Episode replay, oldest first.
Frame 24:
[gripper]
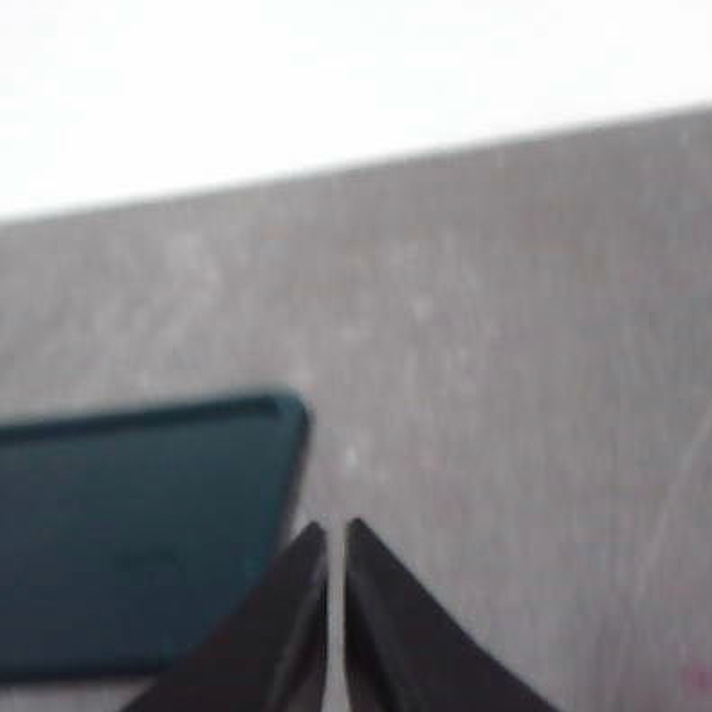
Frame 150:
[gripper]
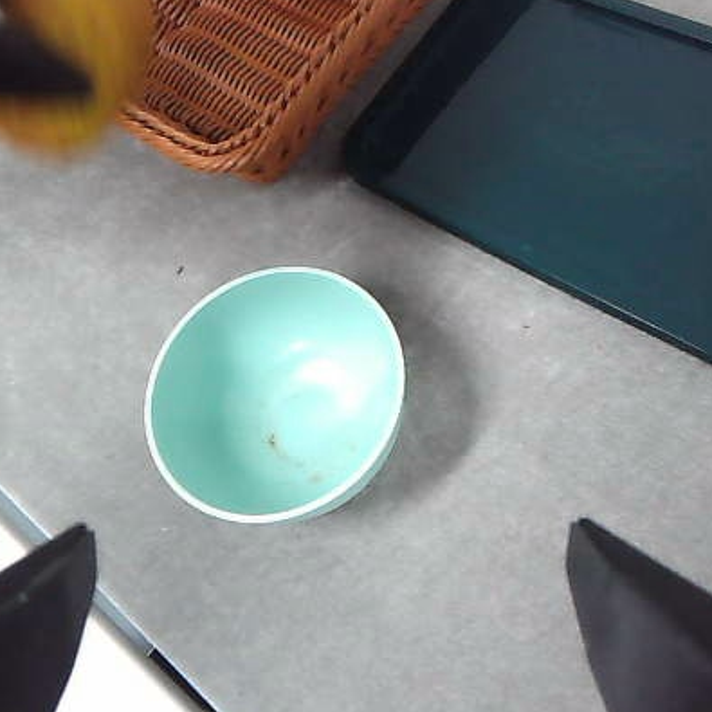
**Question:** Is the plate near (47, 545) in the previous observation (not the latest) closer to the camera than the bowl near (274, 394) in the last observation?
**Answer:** Yes

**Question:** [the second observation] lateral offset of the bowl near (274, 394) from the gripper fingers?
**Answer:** Left 2.9 cm

